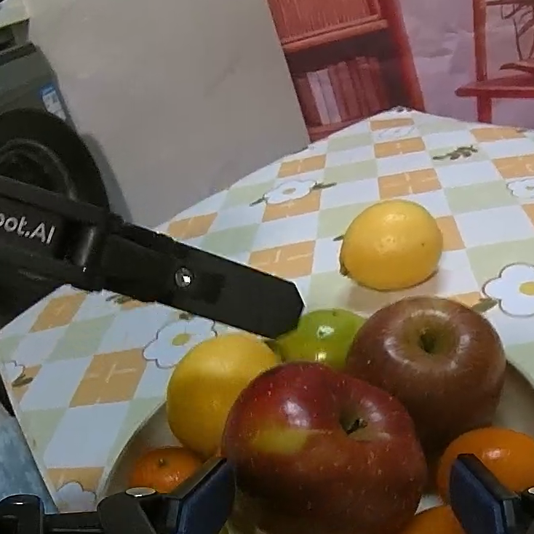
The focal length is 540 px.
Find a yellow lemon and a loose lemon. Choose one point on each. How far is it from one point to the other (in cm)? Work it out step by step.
Yellow lemon: pixel (215, 390), depth ≈ 21.9 cm
Loose lemon: pixel (391, 244), depth ≈ 30.8 cm
Gap across the image ≈ 11.0 cm
Depth gap = 30.8 − 21.9 = 8.9 cm
Total distance = √(gap across the image² + depth gap²) = √(11.0² + 8.9²) = 14.1 cm
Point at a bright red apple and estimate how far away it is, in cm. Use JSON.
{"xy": [324, 455], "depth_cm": 12.4}
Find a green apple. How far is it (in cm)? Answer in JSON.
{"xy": [324, 335], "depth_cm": 24.5}
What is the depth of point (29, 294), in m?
0.958
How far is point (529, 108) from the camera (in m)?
0.856
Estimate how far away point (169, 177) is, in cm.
128.1
